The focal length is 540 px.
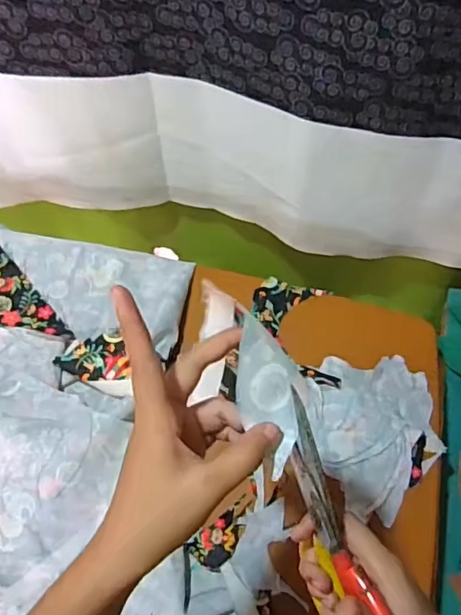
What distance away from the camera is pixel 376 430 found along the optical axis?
606mm

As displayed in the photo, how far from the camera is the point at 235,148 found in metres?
0.774

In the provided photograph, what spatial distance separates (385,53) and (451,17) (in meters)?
0.067

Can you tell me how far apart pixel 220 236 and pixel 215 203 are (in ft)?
0.332

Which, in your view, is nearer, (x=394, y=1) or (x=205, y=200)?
(x=394, y=1)

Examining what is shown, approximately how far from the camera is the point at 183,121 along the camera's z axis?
767 millimetres

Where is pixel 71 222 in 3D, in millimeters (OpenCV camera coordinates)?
(-288, -147, 1028)

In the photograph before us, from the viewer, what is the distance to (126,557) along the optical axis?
10.65 inches

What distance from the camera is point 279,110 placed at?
0.682m

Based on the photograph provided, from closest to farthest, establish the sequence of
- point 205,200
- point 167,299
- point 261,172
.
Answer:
point 167,299
point 261,172
point 205,200

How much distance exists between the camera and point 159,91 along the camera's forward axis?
2.405ft

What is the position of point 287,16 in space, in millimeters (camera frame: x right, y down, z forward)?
(60, -290, 584)

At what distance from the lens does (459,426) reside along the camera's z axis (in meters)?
0.729

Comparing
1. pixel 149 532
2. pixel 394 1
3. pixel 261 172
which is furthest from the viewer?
pixel 261 172

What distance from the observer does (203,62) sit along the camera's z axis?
67.4 cm

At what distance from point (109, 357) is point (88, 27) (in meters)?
0.367

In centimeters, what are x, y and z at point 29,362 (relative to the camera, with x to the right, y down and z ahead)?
(-23.4, 6.9, 64.4)

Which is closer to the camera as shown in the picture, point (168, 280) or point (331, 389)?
point (331, 389)

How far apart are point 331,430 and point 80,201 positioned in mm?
558

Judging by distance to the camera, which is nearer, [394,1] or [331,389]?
[394,1]

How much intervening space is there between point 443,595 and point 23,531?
49.9 centimetres

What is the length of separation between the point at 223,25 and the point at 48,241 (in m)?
0.347

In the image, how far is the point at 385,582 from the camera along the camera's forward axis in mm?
301
